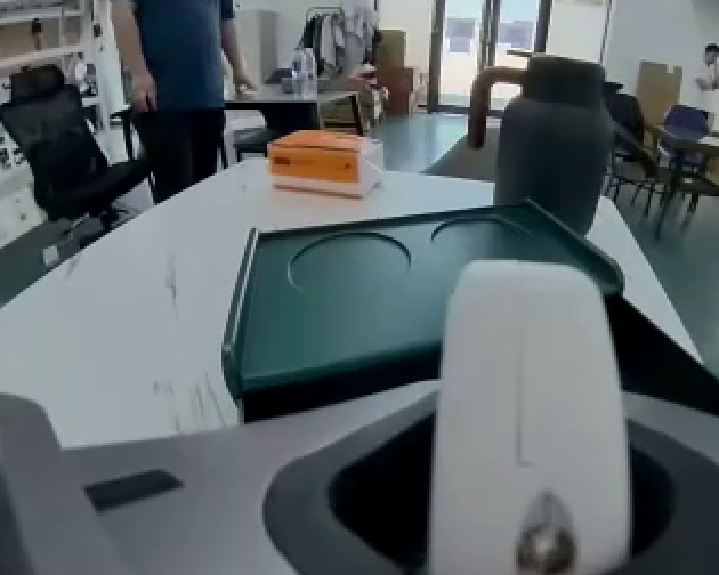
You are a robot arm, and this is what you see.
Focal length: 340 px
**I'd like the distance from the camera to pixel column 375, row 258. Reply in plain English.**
Pixel column 375, row 258 lies at roughly 9.9 inches from the camera.

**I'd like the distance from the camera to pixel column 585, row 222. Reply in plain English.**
Pixel column 585, row 222 lies at roughly 12.8 inches from the camera.

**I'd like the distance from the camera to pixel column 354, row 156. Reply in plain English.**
Pixel column 354, row 156 lies at roughly 18.4 inches from the camera.

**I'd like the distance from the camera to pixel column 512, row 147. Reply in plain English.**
Pixel column 512, row 147 lies at roughly 12.6 inches from the camera.

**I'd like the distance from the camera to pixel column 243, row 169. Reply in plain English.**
Pixel column 243, row 169 lies at roughly 25.2 inches from the camera.

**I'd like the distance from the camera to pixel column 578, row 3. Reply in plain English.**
Pixel column 578, row 3 lies at roughly 111.7 inches from the camera.

